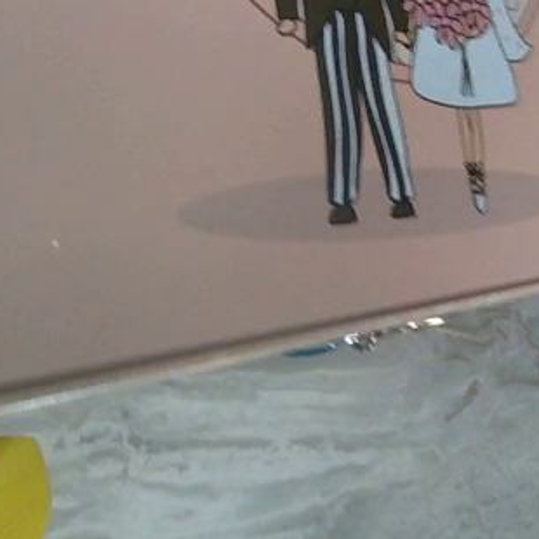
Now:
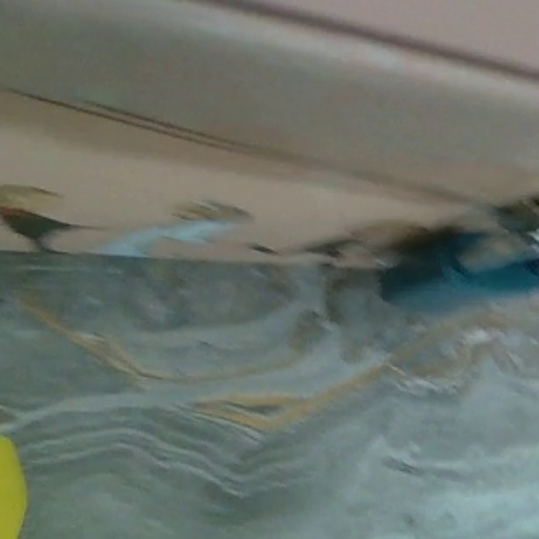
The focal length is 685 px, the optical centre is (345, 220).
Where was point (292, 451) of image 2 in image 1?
hidden
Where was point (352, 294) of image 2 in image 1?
hidden
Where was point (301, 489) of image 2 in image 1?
hidden
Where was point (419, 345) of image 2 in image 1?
hidden
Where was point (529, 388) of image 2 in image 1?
hidden
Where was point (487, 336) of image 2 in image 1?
hidden
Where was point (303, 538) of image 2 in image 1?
[25, 413]
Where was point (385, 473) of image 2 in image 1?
hidden
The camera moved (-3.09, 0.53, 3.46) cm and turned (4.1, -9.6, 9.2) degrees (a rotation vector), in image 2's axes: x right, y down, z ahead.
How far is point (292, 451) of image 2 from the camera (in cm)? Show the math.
In image 1: hidden, so can't triangulate
Estimated depth ≈ 13.4 cm
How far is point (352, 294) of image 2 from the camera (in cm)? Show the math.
In image 1: hidden, so can't triangulate
Estimated depth ≈ 15.0 cm
